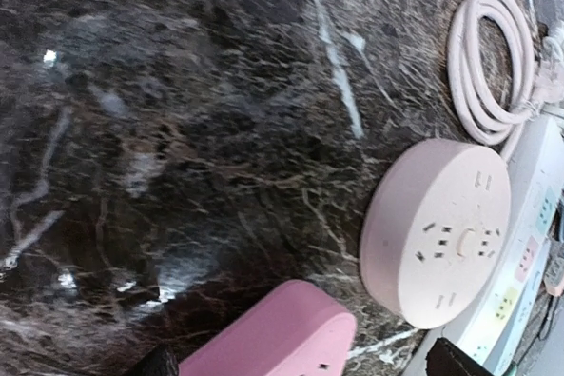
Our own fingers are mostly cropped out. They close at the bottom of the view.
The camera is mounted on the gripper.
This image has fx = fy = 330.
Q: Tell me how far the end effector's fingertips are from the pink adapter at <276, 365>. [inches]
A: Roughly 0.5 inches
